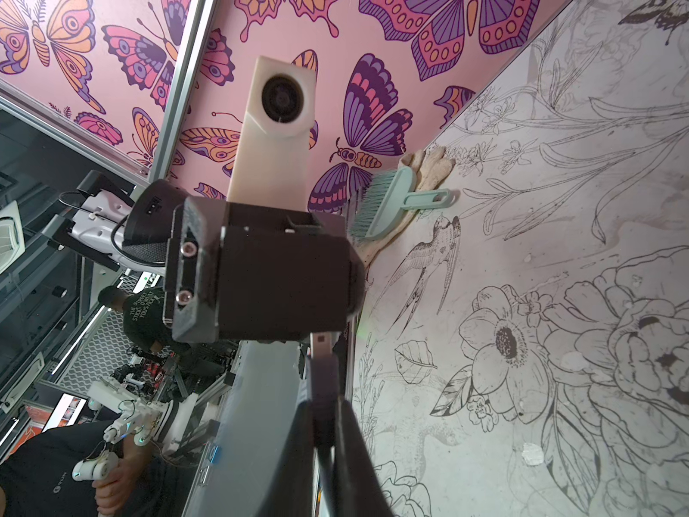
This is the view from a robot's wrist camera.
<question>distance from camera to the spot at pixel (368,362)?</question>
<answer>0.344 meters.</answer>
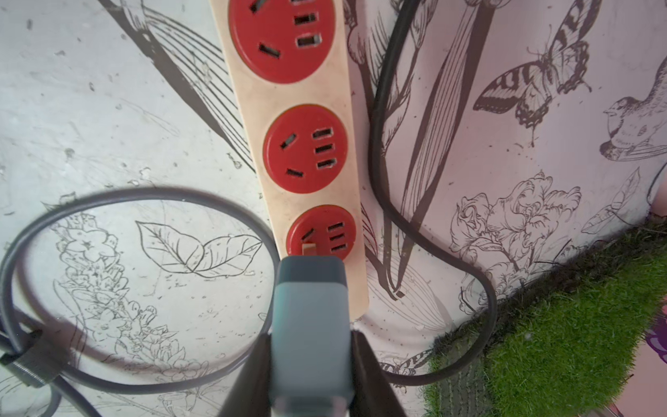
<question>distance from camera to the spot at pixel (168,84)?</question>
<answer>0.109 meters.</answer>
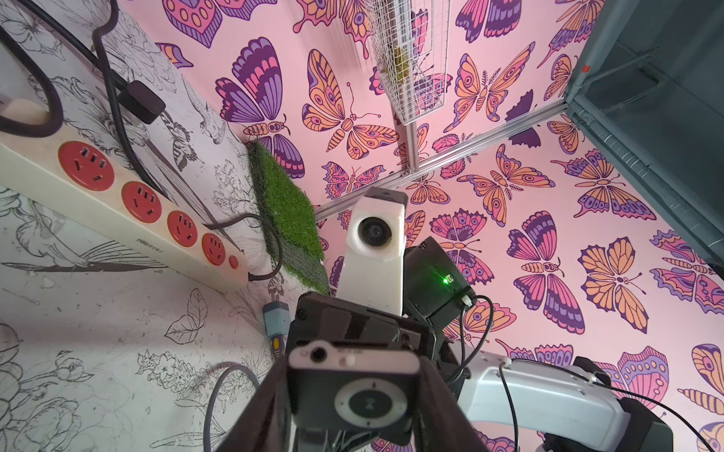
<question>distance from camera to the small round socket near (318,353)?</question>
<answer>0.088 meters.</answer>
